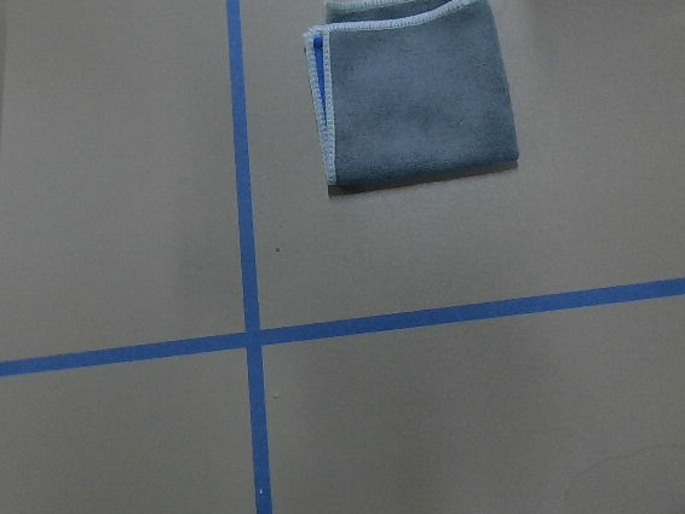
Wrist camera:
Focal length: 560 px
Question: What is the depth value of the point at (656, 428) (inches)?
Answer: 12.8 in

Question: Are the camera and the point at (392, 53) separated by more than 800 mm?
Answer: No

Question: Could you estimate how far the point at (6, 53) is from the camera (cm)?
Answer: 43.2 cm

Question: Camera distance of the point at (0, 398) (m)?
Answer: 0.371 m

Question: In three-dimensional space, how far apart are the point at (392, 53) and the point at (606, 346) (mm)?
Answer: 234 mm

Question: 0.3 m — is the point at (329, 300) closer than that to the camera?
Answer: No

